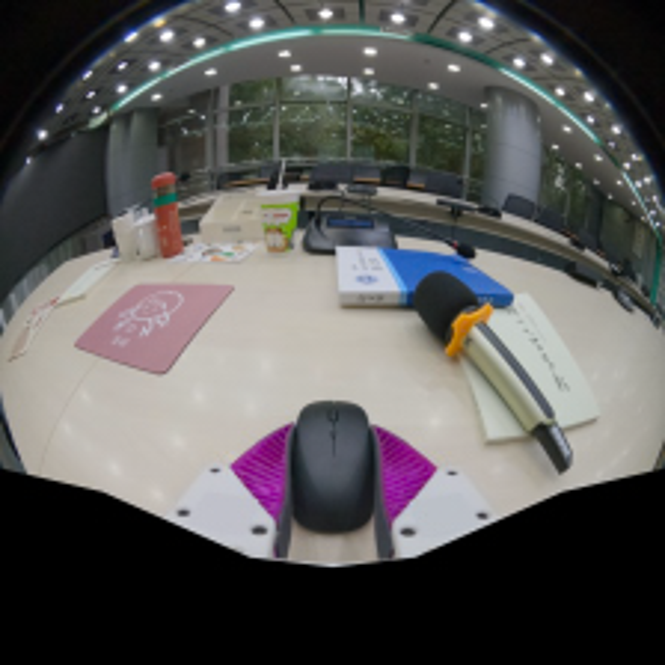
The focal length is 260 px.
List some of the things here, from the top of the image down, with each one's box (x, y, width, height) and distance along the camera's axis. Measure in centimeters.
1. black office chair: [353, 163, 27, 21]; 385.8 cm
2. black office chair: [309, 163, 44, 21]; 225.7 cm
3. black office chair: [380, 166, 30, 24]; 241.6 cm
4. red bottle: [151, 172, 33, 86]; 44.5 cm
5. black office chair: [425, 172, 38, 27]; 261.5 cm
6. black office chair: [502, 193, 35, 27]; 242.6 cm
7. blue and white book: [335, 246, 179, 63]; 39.1 cm
8. microphone with black foam: [413, 273, 160, 199]; 26.4 cm
9. pink mouse pad: [77, 285, 158, 89]; 30.9 cm

